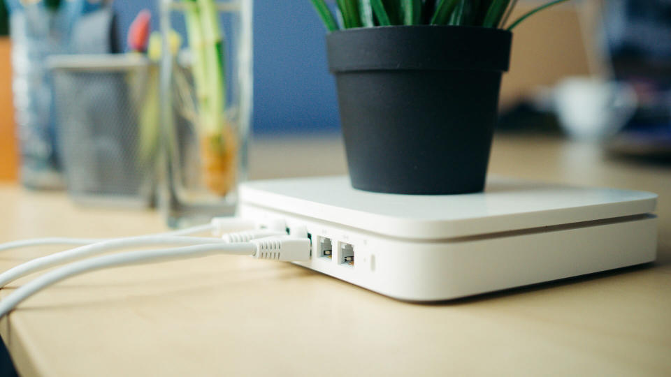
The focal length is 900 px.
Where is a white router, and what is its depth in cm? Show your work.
Location: (458, 232)
Opposite edges: (240, 210), (656, 238)
Span in the image = √((656 − 240)² + (238 − 210)²) = 417 px
True span ≈ 19.8 cm
Depth = focal length × true span / span in the image = 900 × 19.8 / 417 = 42.7 cm
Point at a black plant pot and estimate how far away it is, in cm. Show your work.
Location: (419, 105)
Opposite edges: (410, 193), (426, 26)
Span in the image = √((426 − 410)² + (193 − 26)²) = 168 px
True span ≈ 8.7 cm
Depth = focal length × true span / span in the image = 900 × 8.7 / 168 = 46.6 cm
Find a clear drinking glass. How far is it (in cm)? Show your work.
Location: (35, 94)
Opposite edges: (32, 3), (39, 188)
Span in the image = √((39 − 32)² + (188 − 3)²) = 185 px
True span ≈ 15.1 cm
Depth = focal length × true span / span in the image = 900 × 15.1 / 185 = 73.5 cm
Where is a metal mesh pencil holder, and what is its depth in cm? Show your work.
Location: (107, 126)
Opposite edges: (98, 55), (117, 204)
Span in the image = √((117 − 98)² + (204 − 55)²) = 150 px
True span ≈ 10.9 cm
Depth = focal length × true span / span in the image = 900 × 10.9 / 150 = 65.4 cm
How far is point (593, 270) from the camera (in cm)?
44.3
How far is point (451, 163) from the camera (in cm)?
46.8
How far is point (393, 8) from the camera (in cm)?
46.2
